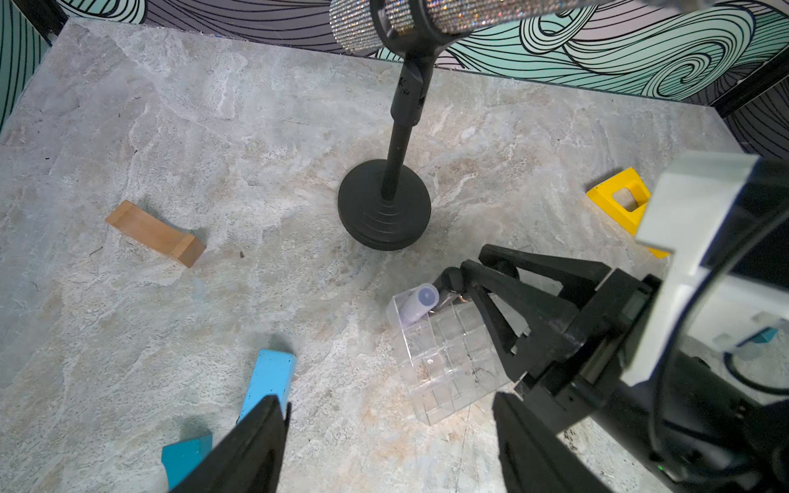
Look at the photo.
Q1. To drag the block near <130, 220> toward the centre of the photo, which way should it be pulled, left or right?
A1. right

Q2. Which direction, right or left, in the camera's frame, would you tell someone to slide the gripper so it sits level with the block near <130, 220> side to side?
A2. left

